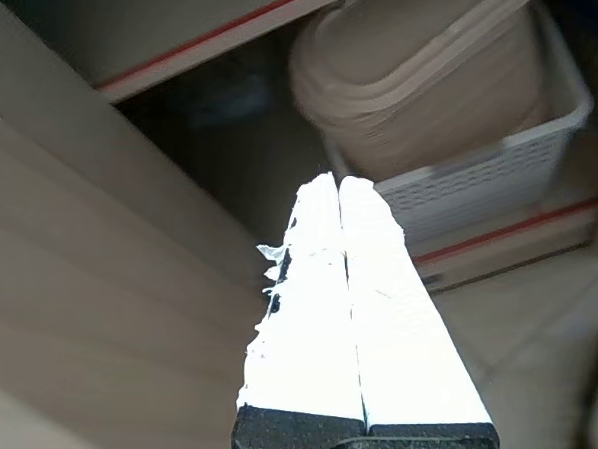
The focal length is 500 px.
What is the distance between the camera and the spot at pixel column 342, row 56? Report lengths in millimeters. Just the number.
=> 453
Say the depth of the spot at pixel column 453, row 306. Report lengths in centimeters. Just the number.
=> 71.0
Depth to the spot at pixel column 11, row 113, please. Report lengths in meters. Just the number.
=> 0.280
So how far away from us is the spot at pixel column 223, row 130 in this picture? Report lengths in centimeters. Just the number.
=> 91.5
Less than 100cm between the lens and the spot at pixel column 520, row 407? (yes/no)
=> yes
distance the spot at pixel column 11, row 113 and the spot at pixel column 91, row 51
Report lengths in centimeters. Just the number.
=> 15.7
